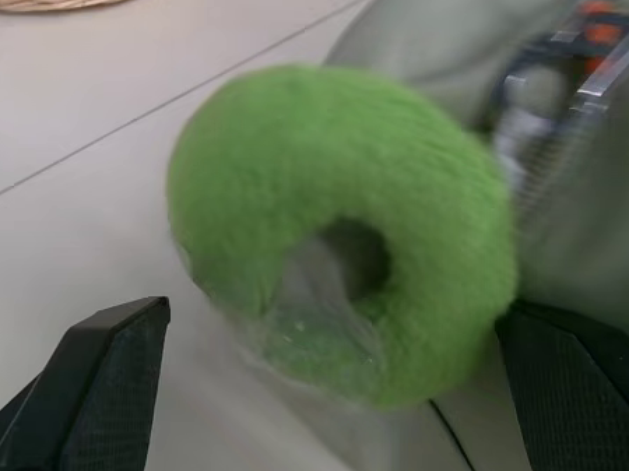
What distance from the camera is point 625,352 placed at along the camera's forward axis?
75mm

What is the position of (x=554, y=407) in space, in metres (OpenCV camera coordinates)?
(0.035, 0.025, 0.080)

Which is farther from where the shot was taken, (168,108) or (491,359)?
(168,108)

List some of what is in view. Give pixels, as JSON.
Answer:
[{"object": "fuzzy ring", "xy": [344, 228]}]

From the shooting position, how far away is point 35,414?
0.06m

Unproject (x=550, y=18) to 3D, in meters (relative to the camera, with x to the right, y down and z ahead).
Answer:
(0.038, -0.035, 0.093)

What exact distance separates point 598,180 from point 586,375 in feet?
0.10

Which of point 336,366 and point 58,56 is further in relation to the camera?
point 58,56

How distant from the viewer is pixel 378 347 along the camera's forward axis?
0.09 metres

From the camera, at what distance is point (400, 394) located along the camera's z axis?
0.09 m

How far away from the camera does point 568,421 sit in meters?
0.08

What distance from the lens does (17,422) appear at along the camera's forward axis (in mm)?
60

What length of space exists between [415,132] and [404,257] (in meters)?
0.02

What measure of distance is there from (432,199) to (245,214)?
0.088 ft

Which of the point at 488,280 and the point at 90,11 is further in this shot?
the point at 90,11

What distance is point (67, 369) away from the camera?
0.223ft

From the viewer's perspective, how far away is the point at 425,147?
0.262ft
